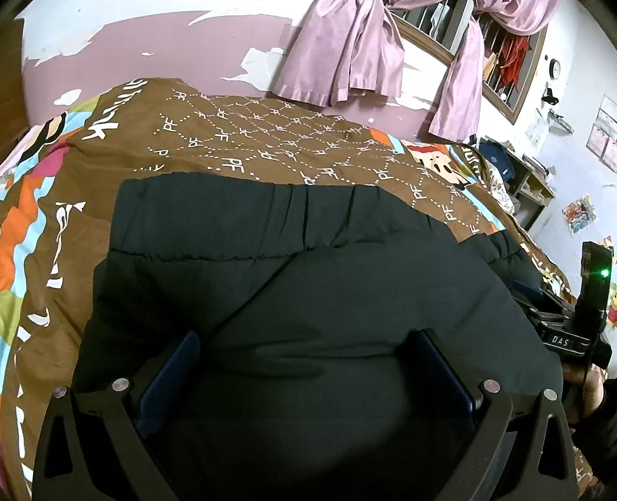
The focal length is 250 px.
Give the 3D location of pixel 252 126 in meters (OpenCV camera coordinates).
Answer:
(-0.127, -0.287, 0.523)

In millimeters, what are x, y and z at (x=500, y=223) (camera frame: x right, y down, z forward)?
(680, -103, 701)

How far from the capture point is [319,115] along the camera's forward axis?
72.5 centimetres

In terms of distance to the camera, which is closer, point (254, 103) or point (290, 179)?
point (290, 179)

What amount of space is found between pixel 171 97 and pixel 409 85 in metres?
0.955

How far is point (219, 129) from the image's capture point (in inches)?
16.70

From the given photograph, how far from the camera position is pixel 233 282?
0.365 ft

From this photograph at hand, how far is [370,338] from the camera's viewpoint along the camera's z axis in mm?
104

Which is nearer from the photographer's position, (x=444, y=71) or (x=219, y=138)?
(x=219, y=138)

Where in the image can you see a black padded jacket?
(310, 293)

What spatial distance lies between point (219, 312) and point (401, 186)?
38.9 centimetres

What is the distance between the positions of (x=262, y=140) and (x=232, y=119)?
0.095 m

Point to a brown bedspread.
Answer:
(260, 146)

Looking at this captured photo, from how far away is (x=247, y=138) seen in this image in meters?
0.463

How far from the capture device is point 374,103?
0.902 metres

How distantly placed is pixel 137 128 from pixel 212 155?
0.202 metres

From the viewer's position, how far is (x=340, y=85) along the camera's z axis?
2.293ft

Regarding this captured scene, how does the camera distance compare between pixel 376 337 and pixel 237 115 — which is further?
pixel 237 115

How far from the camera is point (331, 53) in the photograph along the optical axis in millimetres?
640
